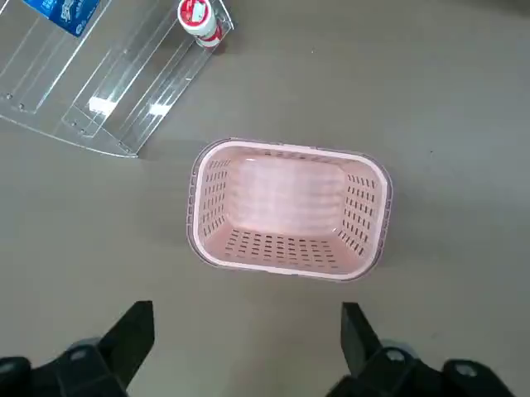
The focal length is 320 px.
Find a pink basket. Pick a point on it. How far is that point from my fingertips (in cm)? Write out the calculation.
Where the fingertips would meet: at (249, 307), depth ~ 15.6 cm
Pink basket: at (280, 208), depth ~ 65.2 cm
Ahead = object depth - fingertip depth = 65.2 - 15.6 = 49.6 cm
Right of the fingertips ~ 3.6 cm
Down from the fingertips ~ -3.9 cm
Straight-line distance = sqrt(ahead**2 + right**2 + down**2) = sqrt(49.6**2 + 3.6**2 + (-3.9)**2) = 49.9 cm
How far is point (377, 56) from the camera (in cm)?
60.8
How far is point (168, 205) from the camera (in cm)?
66.1
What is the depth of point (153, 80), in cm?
61.8
